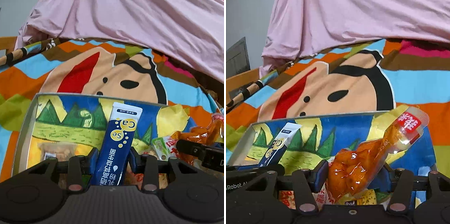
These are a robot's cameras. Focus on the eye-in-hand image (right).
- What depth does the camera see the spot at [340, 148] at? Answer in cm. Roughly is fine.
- About 26 cm from the camera.
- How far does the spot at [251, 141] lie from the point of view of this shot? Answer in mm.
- I'd say 311 mm.
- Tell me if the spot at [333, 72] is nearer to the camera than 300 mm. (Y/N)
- N
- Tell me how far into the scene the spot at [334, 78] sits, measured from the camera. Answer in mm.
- The camera is 346 mm from the spot at [334, 78].
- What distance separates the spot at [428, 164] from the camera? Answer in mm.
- Close to 168 mm.
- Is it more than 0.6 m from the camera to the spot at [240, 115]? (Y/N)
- N
